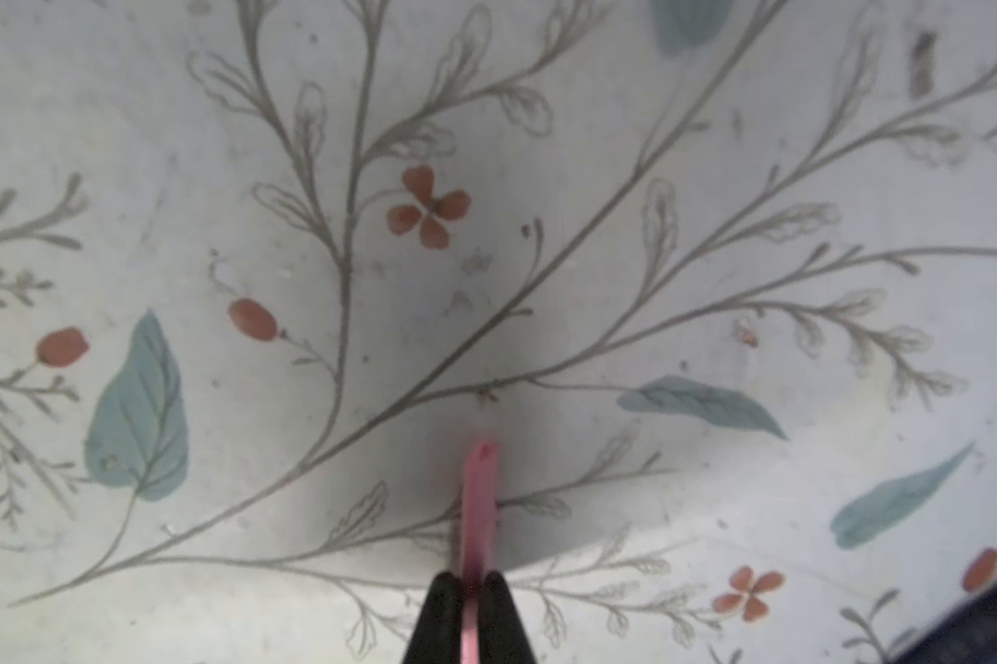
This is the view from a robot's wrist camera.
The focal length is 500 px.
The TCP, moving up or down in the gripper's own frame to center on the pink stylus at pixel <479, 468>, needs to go 0.023m up.
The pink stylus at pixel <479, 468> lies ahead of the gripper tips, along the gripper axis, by 0.009m.
